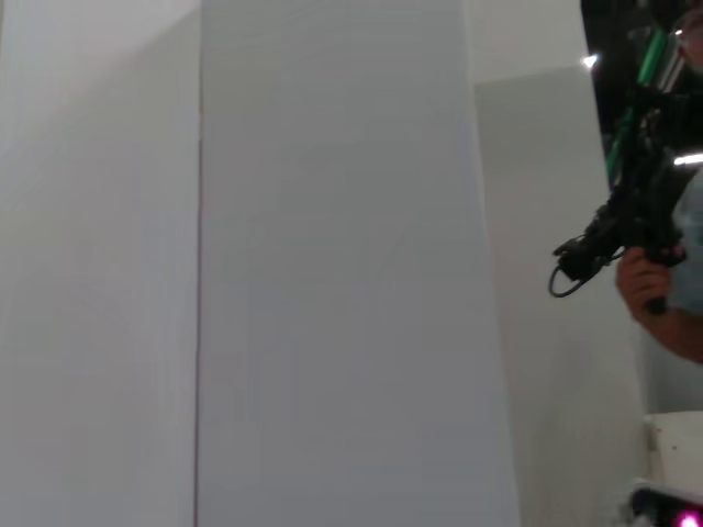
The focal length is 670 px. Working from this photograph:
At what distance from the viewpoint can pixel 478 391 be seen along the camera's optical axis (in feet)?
2.76

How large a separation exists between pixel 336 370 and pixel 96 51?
47.1 cm

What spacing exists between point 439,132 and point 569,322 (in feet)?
3.55

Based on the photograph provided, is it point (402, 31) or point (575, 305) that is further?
point (575, 305)

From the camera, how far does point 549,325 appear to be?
5.999 ft

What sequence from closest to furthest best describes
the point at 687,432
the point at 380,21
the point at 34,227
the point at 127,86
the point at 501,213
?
the point at 34,227
the point at 127,86
the point at 380,21
the point at 687,432
the point at 501,213

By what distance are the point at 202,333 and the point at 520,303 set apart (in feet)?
3.84

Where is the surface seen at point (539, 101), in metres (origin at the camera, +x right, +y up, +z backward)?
(0.591, 0.500, -2.035)

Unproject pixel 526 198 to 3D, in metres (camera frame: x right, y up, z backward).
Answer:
(0.531, 0.199, -1.953)

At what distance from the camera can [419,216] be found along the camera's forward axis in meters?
0.90

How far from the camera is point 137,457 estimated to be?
73.2 centimetres

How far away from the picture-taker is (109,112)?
0.74 metres

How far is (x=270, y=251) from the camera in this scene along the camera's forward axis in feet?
3.01

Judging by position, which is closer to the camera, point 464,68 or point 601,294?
point 464,68

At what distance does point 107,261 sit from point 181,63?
1.188 ft

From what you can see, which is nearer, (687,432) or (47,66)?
(47,66)

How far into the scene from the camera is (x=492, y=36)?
7.036 ft

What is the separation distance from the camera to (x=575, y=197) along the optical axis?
1.93m

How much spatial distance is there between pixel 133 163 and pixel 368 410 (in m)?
0.42

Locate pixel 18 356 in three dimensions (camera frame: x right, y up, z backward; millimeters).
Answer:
(-277, -76, -574)

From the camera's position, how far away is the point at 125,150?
771 mm

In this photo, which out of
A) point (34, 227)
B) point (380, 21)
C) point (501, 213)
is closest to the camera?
point (34, 227)

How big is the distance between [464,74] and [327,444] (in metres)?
0.53
